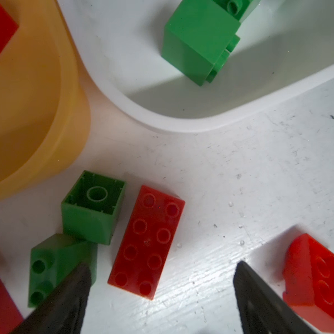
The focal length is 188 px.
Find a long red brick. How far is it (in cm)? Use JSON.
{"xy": [146, 243], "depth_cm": 12.2}
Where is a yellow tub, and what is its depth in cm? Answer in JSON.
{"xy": [68, 86], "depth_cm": 7.9}
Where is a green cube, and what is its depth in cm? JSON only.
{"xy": [94, 214], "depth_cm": 11.2}
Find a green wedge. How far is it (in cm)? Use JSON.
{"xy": [53, 266], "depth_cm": 10.9}
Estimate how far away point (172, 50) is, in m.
0.131
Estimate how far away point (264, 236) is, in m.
0.148
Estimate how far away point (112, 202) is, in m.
0.129
